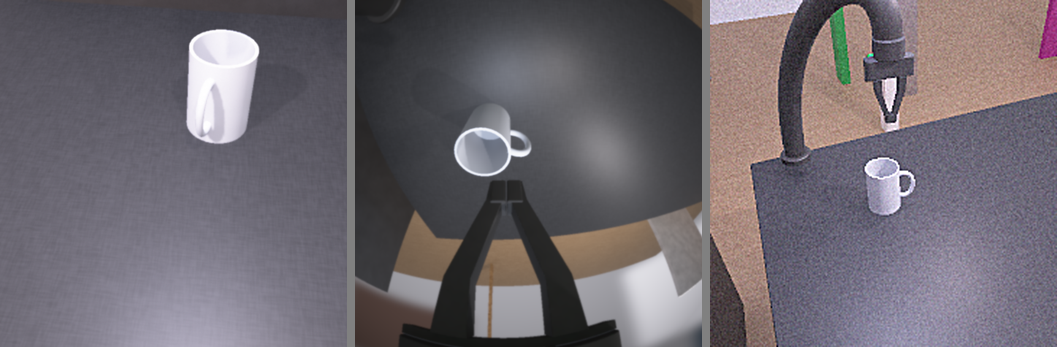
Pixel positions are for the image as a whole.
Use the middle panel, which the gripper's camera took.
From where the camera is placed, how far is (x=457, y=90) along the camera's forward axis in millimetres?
262

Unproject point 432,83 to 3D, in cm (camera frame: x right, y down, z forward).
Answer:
(-17.3, -16.9, 24.3)

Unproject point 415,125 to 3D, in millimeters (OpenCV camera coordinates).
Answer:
(-240, -105, 290)

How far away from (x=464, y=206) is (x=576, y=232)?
0.44 m

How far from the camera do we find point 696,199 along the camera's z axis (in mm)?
667

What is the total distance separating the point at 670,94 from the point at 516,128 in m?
0.40

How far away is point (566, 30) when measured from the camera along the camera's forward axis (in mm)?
209

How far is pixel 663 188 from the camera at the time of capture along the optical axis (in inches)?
20.40

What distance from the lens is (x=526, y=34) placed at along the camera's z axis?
211mm

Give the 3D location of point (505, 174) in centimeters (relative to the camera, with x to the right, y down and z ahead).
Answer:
(-5.6, 0.2, 40.2)

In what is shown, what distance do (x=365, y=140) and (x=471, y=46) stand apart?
0.52 metres

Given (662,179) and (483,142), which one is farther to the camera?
(662,179)

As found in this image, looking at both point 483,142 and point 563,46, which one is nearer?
point 563,46

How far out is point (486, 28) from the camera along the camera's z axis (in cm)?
19.7

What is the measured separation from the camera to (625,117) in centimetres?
32.6

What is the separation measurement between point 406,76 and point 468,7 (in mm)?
174

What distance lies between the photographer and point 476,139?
31.1cm

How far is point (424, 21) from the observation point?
16.2cm

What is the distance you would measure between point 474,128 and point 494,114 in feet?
0.20

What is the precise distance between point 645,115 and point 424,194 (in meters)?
0.64

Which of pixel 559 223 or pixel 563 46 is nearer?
pixel 563 46
